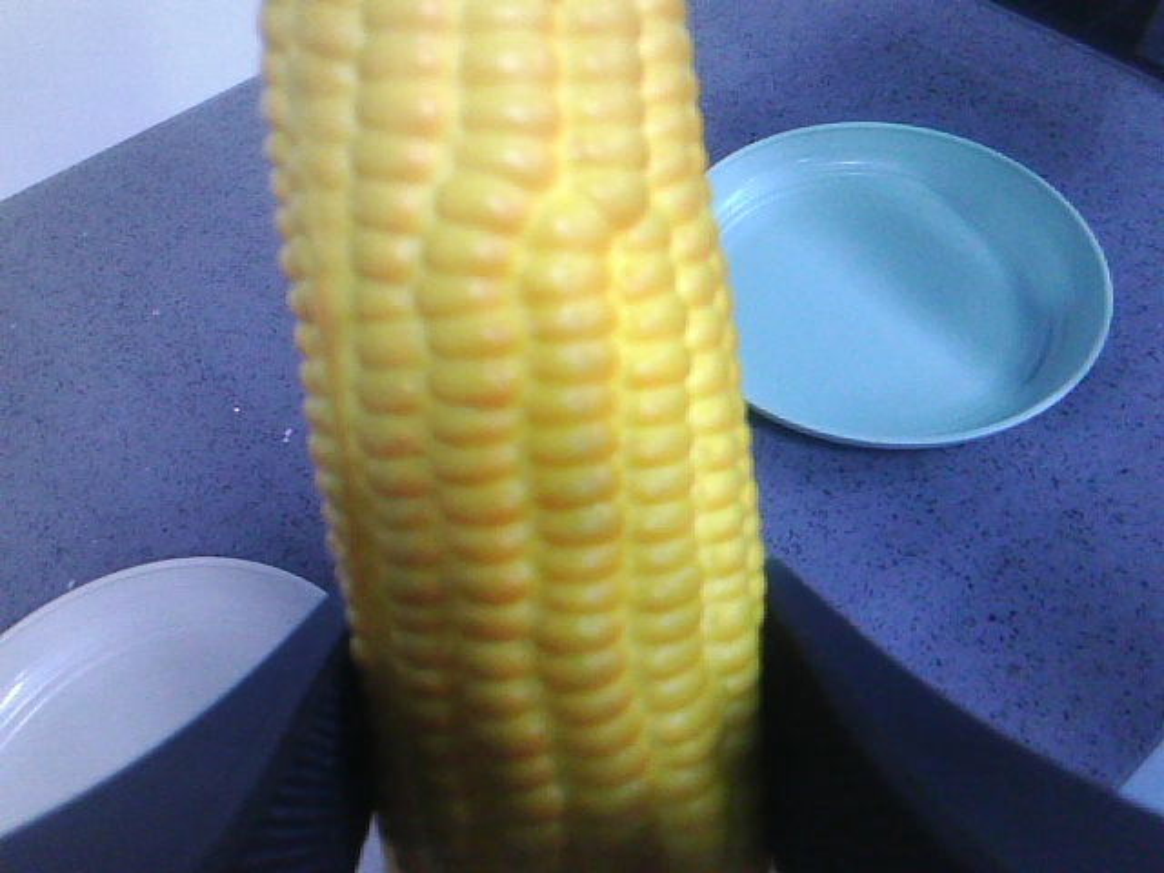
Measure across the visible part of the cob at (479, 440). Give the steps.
Real size ≈ 4.5 cm
Edge pixels: (318, 463), (744, 403)
Size in the image = sqrt((744 - 318)^2 + (463 - 403)^2) = 430 px
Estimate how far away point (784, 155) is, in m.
0.47
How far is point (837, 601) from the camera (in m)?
0.34
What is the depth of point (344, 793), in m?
0.07
